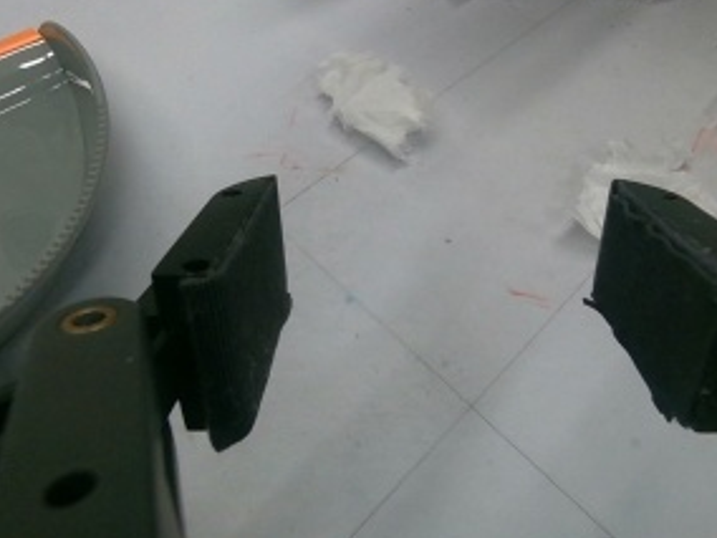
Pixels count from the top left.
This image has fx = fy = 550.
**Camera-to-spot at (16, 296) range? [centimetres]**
Around 14.1 cm

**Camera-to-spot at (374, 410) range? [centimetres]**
Around 15.8 cm

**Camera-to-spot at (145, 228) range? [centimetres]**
Around 19.2 cm

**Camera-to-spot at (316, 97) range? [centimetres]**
Around 22.2 cm

